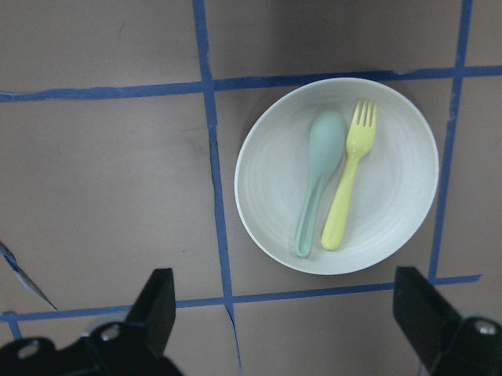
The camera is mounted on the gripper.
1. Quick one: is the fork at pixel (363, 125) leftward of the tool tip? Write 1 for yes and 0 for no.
0
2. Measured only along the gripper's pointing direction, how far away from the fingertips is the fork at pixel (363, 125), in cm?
20
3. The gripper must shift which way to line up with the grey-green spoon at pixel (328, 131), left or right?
right
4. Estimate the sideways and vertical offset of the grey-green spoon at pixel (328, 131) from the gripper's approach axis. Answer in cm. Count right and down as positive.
5, -5
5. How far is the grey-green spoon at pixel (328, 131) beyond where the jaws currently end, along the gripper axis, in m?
0.21
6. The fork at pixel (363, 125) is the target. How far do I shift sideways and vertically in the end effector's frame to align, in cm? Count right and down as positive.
8, -6
